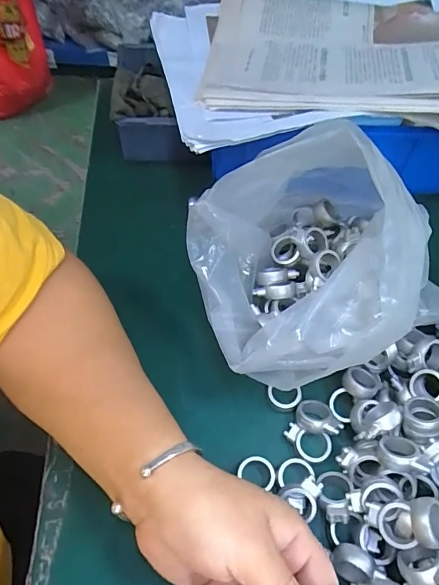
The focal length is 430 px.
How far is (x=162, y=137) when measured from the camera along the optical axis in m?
0.453

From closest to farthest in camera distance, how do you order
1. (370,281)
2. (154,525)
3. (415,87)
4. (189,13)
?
(154,525) < (370,281) < (415,87) < (189,13)

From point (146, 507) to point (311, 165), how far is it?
239 millimetres

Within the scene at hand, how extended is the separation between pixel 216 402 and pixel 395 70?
327 millimetres

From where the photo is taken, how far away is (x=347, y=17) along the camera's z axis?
17.38 inches

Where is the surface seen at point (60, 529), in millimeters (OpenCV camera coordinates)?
(-99, 150, 276)

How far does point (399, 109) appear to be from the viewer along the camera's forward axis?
364 millimetres

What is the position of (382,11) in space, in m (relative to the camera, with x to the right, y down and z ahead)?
(0.170, -0.291, 0.449)

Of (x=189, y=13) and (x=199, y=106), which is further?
(x=189, y=13)

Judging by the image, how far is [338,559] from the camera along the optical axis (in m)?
0.251

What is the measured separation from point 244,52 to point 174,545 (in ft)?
1.375

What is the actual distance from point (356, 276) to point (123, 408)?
0.165 meters

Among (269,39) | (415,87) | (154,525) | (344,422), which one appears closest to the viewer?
(154,525)

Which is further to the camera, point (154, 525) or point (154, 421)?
point (154, 421)

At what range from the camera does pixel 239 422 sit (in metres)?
0.320

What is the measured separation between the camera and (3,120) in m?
2.034

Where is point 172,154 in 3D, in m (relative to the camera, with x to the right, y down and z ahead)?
(-0.049, -0.148, 0.476)

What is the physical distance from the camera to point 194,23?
19.30 inches

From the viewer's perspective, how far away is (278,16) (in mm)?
448

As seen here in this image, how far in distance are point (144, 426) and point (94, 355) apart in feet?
0.191

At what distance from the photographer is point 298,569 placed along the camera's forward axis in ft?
0.724

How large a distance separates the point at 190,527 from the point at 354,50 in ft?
1.394

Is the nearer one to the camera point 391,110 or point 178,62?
point 391,110
